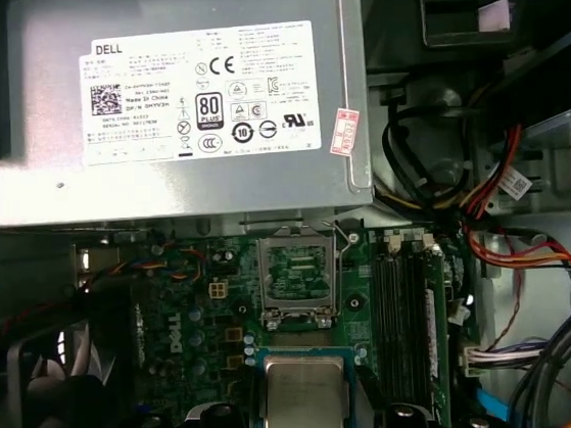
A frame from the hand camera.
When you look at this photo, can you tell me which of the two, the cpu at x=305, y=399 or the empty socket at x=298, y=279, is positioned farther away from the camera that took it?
empty socket
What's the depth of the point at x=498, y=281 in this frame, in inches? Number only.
11.0
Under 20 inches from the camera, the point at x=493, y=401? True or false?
true
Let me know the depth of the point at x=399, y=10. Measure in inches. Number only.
6.9
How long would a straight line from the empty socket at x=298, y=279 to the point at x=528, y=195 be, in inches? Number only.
6.6
